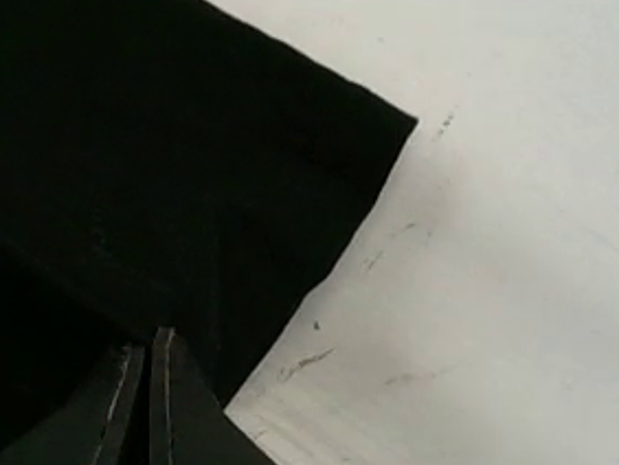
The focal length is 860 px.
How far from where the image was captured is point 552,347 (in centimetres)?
24.0

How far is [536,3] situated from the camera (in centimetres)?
27.2

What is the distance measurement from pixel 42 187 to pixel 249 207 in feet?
0.184

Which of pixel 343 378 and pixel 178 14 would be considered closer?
pixel 343 378

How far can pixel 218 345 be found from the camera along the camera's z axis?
0.713 ft

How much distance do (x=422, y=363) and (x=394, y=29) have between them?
0.099 metres

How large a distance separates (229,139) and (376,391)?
0.260 feet

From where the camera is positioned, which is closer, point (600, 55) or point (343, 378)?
point (343, 378)

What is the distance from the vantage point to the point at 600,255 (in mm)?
250

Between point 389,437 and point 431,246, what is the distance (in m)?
0.053

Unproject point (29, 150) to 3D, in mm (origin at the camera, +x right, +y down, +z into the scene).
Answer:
(-77, -23, 229)

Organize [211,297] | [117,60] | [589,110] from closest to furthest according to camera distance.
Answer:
[211,297], [117,60], [589,110]

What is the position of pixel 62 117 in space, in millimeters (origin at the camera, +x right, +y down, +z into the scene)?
(-69, -32, 234)

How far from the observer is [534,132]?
0.848ft

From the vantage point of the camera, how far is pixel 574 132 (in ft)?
0.854

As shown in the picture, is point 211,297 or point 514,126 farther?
point 514,126

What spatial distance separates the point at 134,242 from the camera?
224 millimetres

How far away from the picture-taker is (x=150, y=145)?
23.6 cm

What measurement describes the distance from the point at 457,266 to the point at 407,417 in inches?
1.74

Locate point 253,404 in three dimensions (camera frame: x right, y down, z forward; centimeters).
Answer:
(-1.5, 4.4, 22.1)

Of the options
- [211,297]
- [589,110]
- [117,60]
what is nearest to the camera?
[211,297]

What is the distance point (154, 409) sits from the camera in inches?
4.16

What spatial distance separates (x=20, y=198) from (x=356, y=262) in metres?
0.092
